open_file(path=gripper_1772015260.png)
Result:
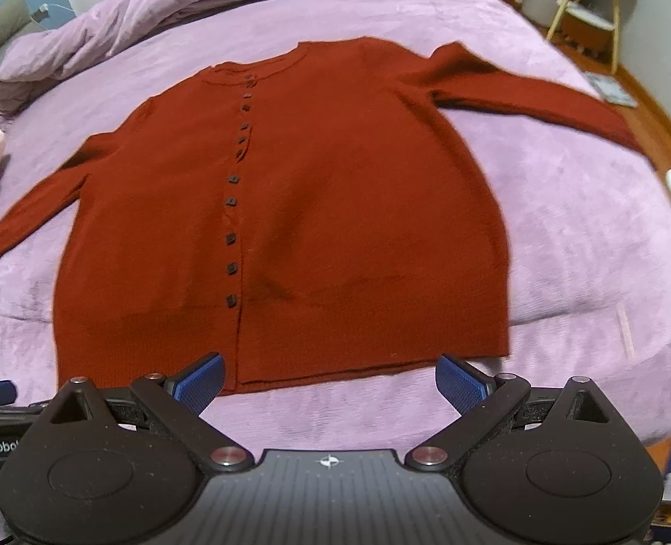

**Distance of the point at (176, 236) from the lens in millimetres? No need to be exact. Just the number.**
305

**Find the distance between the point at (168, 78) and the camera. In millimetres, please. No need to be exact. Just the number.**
513

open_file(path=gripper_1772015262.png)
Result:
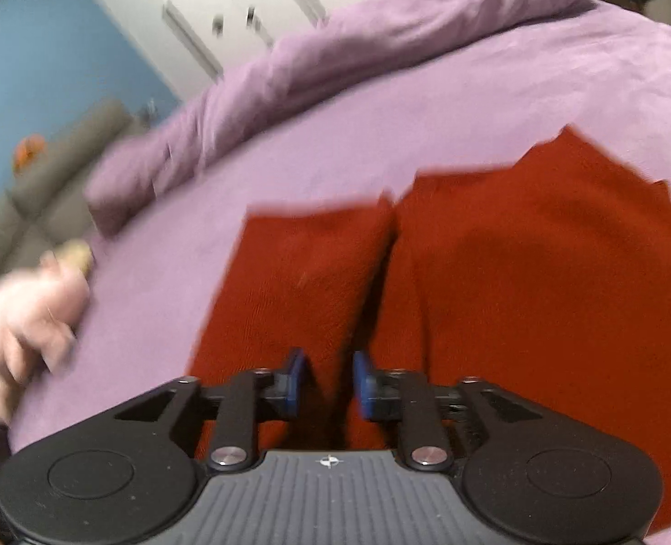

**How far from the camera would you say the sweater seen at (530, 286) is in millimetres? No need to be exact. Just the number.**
148

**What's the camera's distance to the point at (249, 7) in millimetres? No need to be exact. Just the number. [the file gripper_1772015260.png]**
666

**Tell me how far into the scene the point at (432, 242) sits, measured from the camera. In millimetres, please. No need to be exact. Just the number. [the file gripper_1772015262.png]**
187

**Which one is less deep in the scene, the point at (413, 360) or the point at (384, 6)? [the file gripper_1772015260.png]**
point at (413, 360)

